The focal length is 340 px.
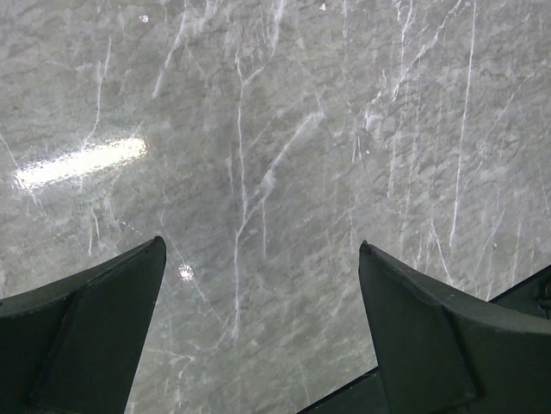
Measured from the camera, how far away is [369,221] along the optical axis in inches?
15.31

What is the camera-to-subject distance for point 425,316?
8.4cm

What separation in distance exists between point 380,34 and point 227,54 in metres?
0.178

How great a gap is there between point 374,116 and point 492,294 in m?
0.310

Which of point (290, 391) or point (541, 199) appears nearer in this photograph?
point (290, 391)

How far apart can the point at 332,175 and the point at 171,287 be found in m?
0.201

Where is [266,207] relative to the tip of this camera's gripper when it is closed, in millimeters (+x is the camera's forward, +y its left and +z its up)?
(196, 2, 19)

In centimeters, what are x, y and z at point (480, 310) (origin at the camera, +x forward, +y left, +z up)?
(7.7, -4.8, -2.4)

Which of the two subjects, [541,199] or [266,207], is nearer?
[266,207]

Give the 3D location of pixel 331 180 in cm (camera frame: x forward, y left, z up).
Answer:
(36.8, -6.3, 3.1)

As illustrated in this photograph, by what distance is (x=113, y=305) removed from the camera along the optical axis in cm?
10.2

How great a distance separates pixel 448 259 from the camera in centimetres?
43.6

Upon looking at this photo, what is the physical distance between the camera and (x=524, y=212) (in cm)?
47.8

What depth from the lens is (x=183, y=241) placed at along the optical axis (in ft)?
1.050

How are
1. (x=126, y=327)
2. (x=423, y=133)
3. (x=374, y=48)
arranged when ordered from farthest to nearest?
(x=423, y=133)
(x=374, y=48)
(x=126, y=327)

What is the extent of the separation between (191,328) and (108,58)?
25.7cm

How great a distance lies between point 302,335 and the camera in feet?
1.224

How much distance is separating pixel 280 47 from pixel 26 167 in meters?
0.252

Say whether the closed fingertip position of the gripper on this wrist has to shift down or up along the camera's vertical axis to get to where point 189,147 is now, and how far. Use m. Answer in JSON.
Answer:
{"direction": "up", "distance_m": 0.075}

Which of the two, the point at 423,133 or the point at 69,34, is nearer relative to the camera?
the point at 69,34

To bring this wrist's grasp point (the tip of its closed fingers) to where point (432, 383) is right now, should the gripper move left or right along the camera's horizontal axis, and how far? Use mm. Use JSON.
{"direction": "right", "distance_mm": 44}

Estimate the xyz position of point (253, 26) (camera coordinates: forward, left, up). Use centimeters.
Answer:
(32.4, 2.0, 17.7)

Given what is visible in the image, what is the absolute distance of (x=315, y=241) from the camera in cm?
36.8

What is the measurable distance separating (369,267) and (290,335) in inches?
10.30

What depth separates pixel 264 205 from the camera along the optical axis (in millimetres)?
344

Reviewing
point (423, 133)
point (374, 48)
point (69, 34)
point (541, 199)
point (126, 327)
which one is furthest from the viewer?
point (541, 199)

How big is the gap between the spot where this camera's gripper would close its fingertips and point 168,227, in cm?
18.9
